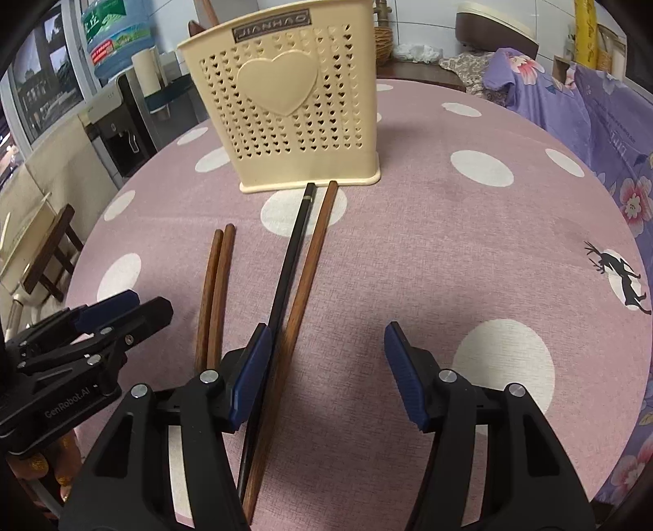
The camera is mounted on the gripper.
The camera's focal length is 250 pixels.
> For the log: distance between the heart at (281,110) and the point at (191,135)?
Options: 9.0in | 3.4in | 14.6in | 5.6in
14.6in
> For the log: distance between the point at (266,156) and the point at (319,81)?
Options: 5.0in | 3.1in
3.1in
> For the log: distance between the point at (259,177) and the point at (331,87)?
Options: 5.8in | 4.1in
4.1in
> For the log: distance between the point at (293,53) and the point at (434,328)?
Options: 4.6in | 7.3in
7.3in
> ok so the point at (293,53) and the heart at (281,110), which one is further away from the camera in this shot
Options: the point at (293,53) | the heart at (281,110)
the heart at (281,110)
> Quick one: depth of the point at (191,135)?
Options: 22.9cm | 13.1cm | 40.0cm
40.0cm
